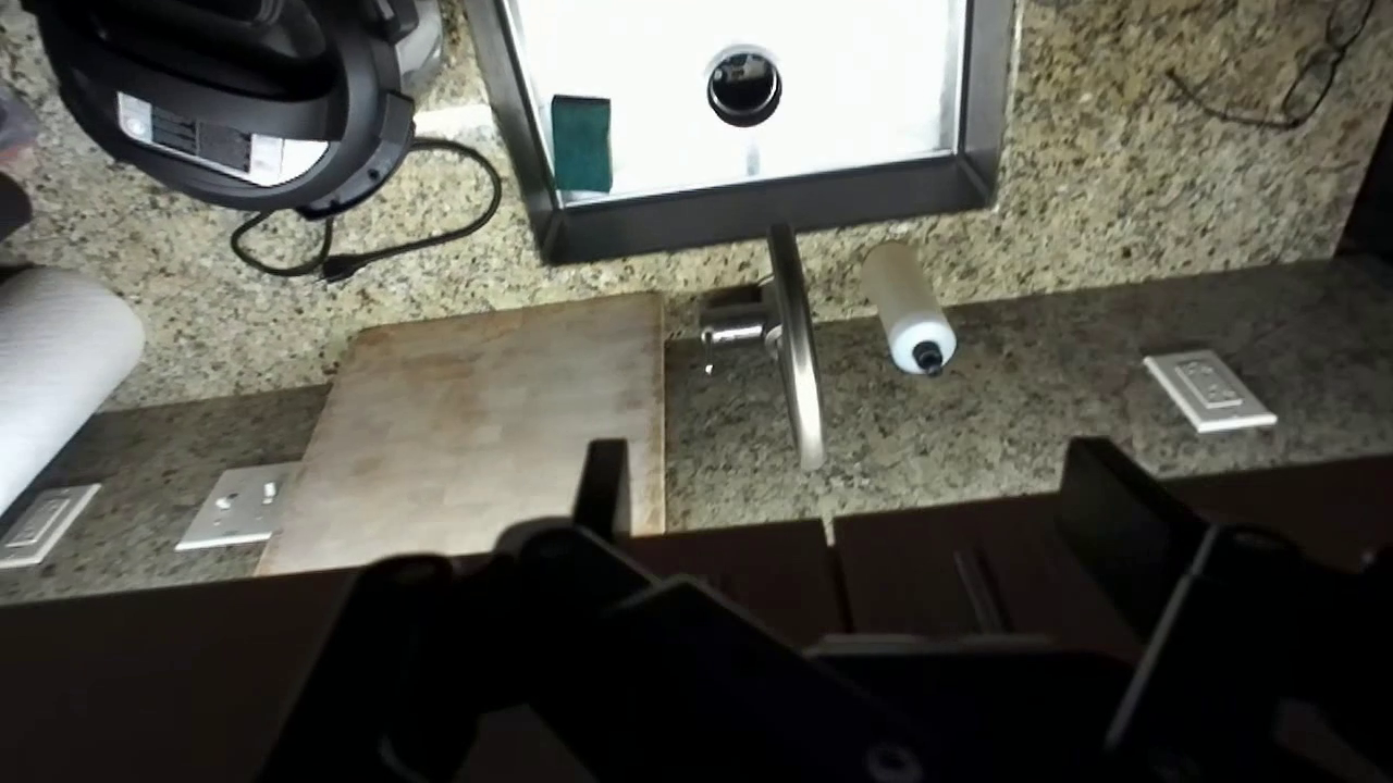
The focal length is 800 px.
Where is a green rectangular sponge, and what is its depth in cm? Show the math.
Position in the image: (582, 166)
Endpoints: (580, 97), (583, 190)
Span in pixels = √((583 − 580)² + (190 − 97)²) = 93 px
Physical span ≈ 11.2 cm
Distance from the camera = focal length × physical span ÷ span in pixels = 800 × 11.2 ÷ 93 = 96.3 cm
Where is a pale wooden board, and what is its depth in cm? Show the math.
Position in the image: (471, 404)
Endpoints: (308, 449), (663, 411)
Span in pixels = √((663 − 308)² + (449 − 411)²) = 357 px
Physical span ≈ 37.9 cm
Distance from the camera = focal length × physical span ÷ span in pixels = 800 × 37.9 ÷ 357 = 84.9 cm
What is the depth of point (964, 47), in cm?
92.1
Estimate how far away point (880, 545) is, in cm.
33.0
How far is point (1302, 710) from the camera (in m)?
0.241
